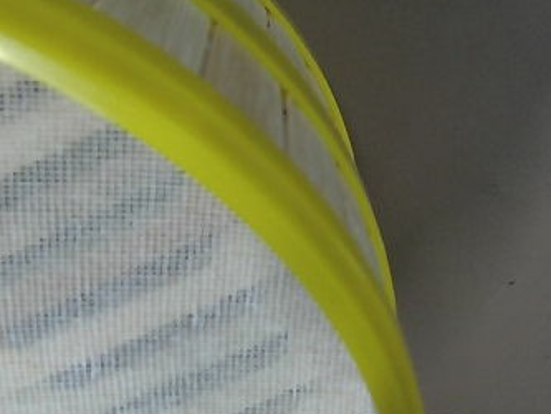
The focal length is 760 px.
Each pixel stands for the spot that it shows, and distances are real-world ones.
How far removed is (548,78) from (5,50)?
0.571 ft

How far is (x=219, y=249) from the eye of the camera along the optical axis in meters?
0.16

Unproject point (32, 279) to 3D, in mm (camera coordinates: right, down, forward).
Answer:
(-50, 15, 166)

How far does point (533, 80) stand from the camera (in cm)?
22.7

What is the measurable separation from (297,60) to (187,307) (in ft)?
0.21

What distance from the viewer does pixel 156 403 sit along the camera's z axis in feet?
0.59

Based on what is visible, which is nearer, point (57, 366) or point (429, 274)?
point (57, 366)

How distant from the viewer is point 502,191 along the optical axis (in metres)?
0.24

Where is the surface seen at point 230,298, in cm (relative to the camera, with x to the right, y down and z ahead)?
(-0.9, 1.9, 16.5)

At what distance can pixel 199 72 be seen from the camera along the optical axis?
0.371ft

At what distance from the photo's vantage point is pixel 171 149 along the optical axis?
10.6 centimetres

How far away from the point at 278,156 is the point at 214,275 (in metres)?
0.06

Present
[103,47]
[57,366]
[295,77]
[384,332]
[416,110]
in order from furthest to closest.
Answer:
[416,110] → [57,366] → [295,77] → [384,332] → [103,47]

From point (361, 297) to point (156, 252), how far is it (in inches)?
2.22

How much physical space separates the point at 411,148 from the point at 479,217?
0.04m

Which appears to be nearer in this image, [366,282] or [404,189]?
[366,282]

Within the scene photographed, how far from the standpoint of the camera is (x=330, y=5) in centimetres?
21.7

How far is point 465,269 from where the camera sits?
258 millimetres

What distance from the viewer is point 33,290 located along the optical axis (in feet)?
0.55

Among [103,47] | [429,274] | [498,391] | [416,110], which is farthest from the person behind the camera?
[498,391]

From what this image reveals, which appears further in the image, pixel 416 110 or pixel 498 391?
pixel 498 391

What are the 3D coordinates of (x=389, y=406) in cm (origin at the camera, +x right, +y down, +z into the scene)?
(1.9, 3.4, 13.0)

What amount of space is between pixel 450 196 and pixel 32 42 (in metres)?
0.17
